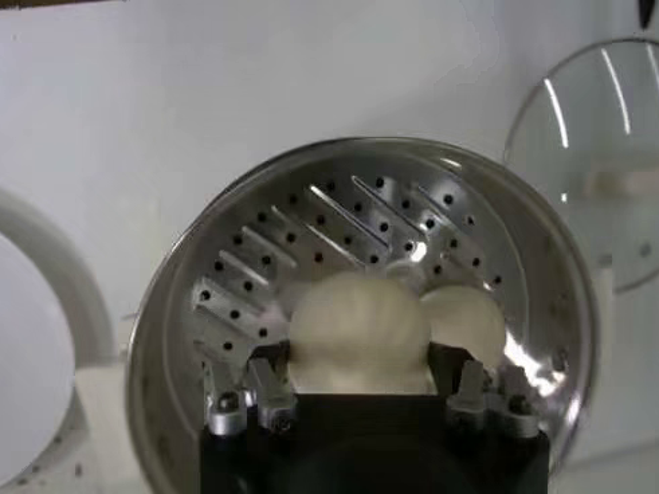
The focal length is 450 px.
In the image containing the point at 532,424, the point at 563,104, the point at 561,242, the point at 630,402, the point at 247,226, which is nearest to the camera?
the point at 532,424

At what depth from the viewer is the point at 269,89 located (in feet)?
1.42

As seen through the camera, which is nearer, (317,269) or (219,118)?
(317,269)

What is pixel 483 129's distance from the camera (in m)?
0.47

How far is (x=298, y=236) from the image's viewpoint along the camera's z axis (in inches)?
12.25

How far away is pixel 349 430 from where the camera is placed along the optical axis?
5.75 inches

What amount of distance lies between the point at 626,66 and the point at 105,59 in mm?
539

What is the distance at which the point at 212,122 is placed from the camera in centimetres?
43.0

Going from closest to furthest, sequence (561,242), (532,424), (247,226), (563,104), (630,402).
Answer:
(532,424) → (561,242) → (247,226) → (563,104) → (630,402)

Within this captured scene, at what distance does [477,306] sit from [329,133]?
23.2cm

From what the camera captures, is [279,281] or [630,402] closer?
[279,281]

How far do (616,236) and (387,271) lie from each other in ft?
1.19

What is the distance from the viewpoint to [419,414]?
157 millimetres

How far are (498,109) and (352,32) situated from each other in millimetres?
174

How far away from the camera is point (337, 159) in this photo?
302 millimetres

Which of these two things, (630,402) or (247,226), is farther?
(630,402)

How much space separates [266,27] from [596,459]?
67.0cm

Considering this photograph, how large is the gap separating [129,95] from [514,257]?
0.37 m

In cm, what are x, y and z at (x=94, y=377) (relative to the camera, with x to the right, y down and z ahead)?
(-14.0, 7.8, 26.6)

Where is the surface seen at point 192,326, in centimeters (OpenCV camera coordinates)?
(-9.5, 5.6, 31.1)

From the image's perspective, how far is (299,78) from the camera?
17.12 inches

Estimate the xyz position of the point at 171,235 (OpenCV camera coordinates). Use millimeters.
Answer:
(-157, -11, 443)

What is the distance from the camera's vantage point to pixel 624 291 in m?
0.54
